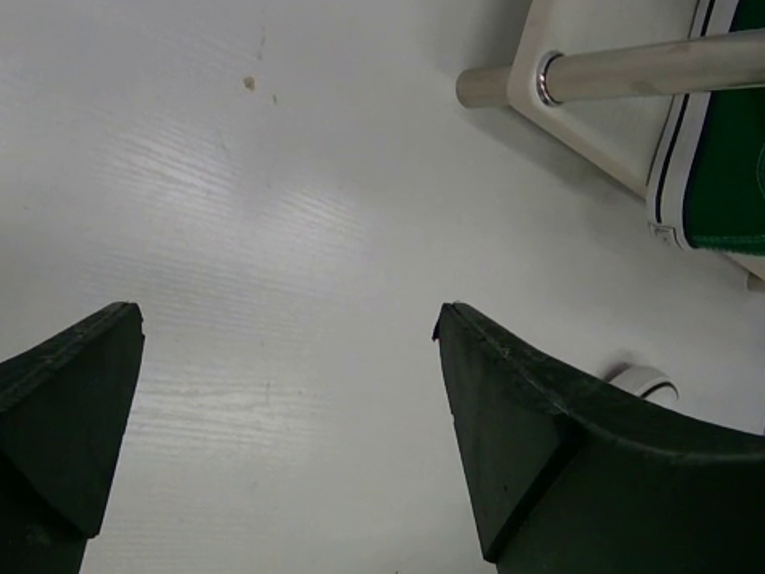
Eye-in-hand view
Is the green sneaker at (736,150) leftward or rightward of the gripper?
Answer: Right
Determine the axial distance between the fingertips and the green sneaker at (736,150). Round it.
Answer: About 21 centimeters
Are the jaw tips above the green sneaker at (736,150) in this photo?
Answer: No
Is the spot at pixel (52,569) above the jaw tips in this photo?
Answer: No
